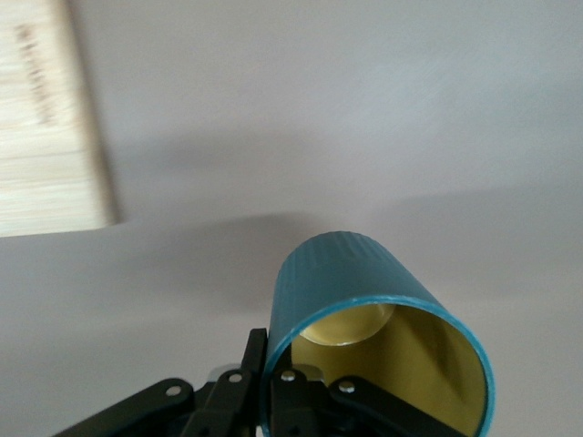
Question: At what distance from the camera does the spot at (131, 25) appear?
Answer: The camera is 261 millimeters from the spot at (131, 25).

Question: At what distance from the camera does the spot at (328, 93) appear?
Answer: The camera is 271 millimeters from the spot at (328, 93).

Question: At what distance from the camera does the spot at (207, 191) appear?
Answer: The camera is 292 millimeters from the spot at (207, 191).

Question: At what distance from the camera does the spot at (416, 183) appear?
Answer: The camera is 288 millimeters from the spot at (416, 183).

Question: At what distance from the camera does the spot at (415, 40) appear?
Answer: The camera is 261 millimeters from the spot at (415, 40).

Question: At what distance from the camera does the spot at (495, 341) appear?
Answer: The camera is 323 millimeters from the spot at (495, 341).

